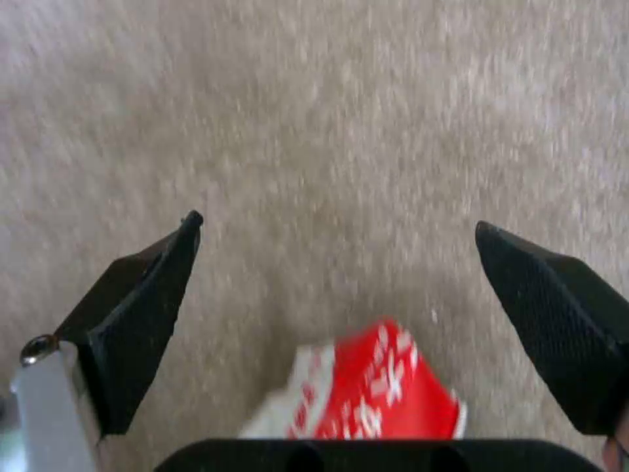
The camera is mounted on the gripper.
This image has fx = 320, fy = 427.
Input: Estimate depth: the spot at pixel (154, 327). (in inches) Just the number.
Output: 3.6
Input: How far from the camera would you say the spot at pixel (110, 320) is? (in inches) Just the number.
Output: 2.9
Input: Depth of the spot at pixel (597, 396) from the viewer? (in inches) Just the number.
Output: 2.8
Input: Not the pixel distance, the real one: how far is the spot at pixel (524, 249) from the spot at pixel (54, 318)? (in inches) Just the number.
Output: 9.7
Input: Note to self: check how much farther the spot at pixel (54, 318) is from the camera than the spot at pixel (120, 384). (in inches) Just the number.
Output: 4.6
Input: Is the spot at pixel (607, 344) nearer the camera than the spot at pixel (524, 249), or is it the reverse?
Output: spot at pixel (607, 344)
